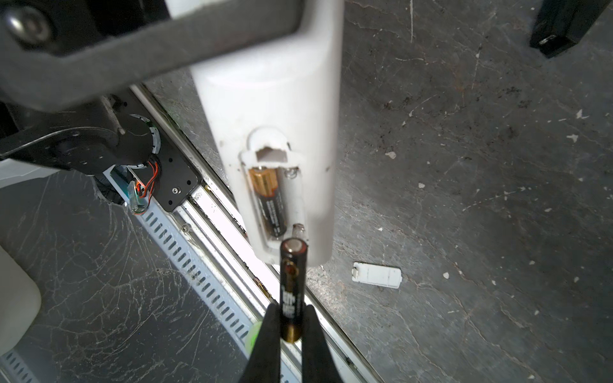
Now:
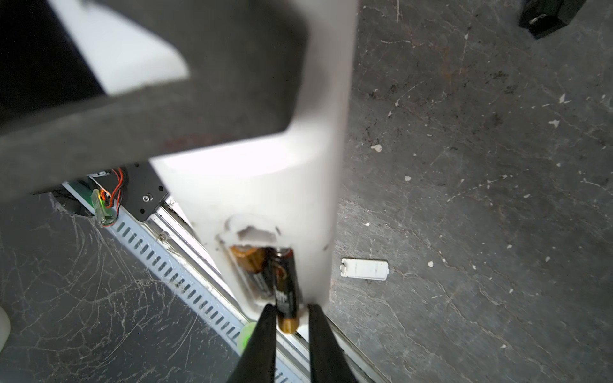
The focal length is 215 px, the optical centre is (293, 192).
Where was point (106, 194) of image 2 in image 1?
[141, 186]
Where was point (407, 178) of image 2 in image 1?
[421, 185]
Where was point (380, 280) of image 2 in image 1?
[393, 288]
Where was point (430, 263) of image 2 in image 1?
[446, 275]
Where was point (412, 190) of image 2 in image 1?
[426, 197]
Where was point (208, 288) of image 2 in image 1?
[222, 282]
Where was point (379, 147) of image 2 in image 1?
[393, 154]
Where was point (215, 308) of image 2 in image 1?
[226, 304]
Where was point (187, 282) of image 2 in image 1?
[202, 275]
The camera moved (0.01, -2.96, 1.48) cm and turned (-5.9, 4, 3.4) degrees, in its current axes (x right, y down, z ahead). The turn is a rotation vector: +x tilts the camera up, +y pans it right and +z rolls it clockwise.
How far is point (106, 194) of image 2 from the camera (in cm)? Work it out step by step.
Same point in image 1: (141, 186)
Lens distortion: small
Without the rotation = (141, 186) rotated by (5.9, -4, -3.4) degrees = (115, 173)
Disparity in y = 173 - 194 = -21 px
Pixels from centre = 173 - 192 = -19 px
Depth = (focal length * move down - pixels from centre * move ahead) / disparity = (215 * (-2.96) - (-19) * 1.48) / (-21) = (-636.4 - (-28.12)) / (-21) = -608.28 / (-21) = 29.0 cm
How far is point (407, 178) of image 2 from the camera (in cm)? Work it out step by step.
Same point in image 1: (421, 185)
Lens distortion: small
Without the rotation = (421, 185) rotated by (5.9, -4, -3.4) degrees = (401, 156)
Disparity in y = 156 - 178 = -22 px
Pixels from centre = 156 - 192 = -36 px
Depth = (focal length * move down - pixels from centre * move ahead) / disparity = (215 * (-2.96) - (-36) * 1.48) / (-22) = (-636.4 - (-53.28)) / (-22) = -583.12 / (-22) = 26.5 cm
